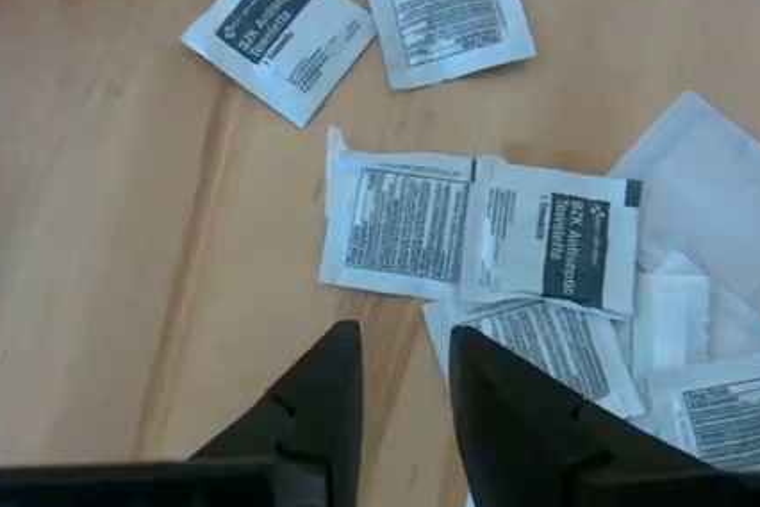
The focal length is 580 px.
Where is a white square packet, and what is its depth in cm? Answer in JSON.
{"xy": [553, 218], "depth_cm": 19.0}
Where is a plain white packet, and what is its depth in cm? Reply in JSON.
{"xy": [446, 8], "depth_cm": 20.7}
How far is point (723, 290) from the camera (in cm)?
18.5
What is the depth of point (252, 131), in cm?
20.6
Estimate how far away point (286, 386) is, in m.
0.08
